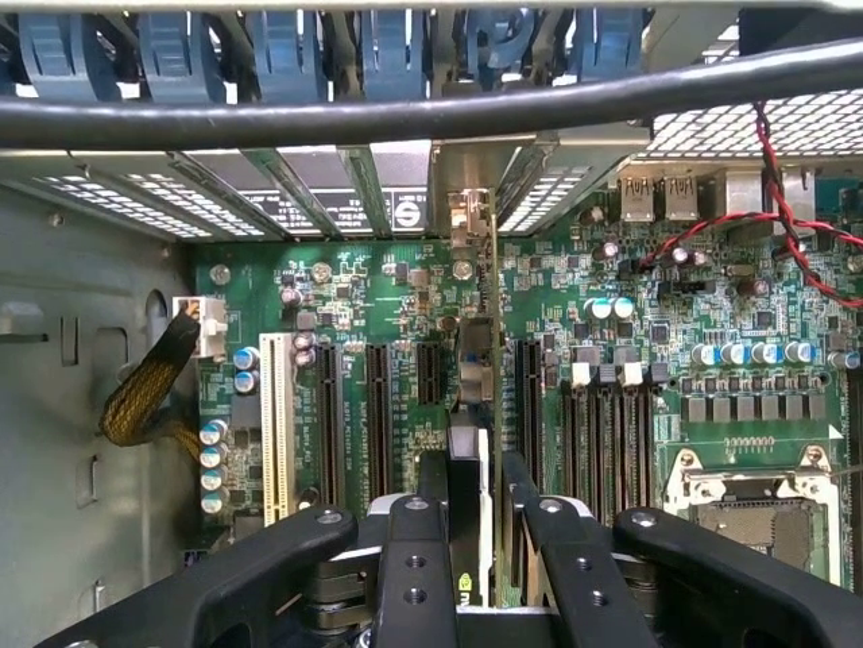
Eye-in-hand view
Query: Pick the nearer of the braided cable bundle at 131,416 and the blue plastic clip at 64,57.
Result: the blue plastic clip
